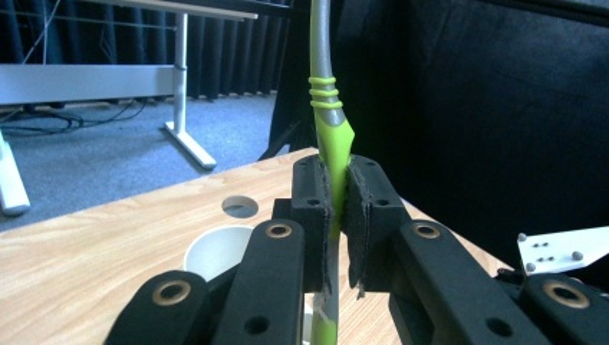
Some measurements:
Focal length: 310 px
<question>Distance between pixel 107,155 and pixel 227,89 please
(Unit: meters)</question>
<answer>Close to 1.176 m.</answer>
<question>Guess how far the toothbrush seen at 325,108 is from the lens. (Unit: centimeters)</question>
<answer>I'd say 9.6 cm.</answer>
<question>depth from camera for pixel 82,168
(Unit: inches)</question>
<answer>Pixel 82,168 sits about 54.2 in away.</answer>
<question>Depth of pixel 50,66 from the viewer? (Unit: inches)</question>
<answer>I'd estimate 49.5 in.</answer>
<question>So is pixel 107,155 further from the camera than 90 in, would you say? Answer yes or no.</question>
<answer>no</answer>
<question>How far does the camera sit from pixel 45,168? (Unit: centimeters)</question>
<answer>It's about 132.4 cm away.</answer>
